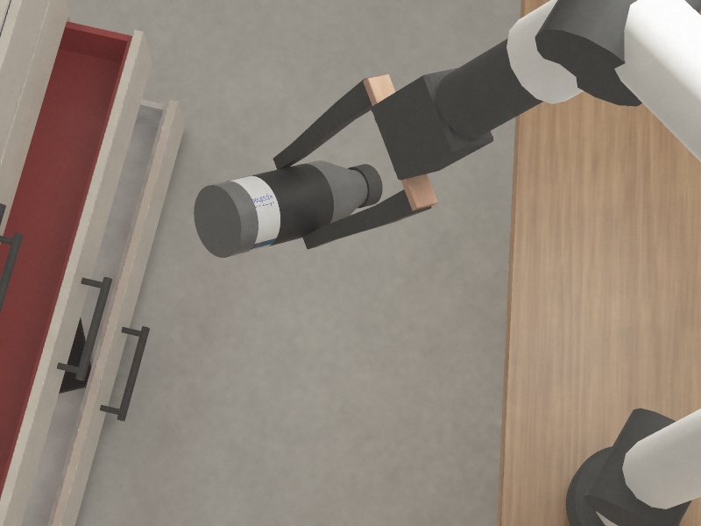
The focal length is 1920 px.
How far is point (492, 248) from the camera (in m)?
2.641
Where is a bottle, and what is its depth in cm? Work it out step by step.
Pixel: (280, 205)
Opposite edges: (280, 169), (297, 239)
Span in pixels = √((297 − 280)² + (239 − 169)²) = 72 px
Actual span ≈ 4.9 cm
Depth = focal length × actual span ÷ span in pixels = 1920 × 4.9 ÷ 72 = 130.7 cm
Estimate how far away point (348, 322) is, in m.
2.613
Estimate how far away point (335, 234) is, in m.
1.307
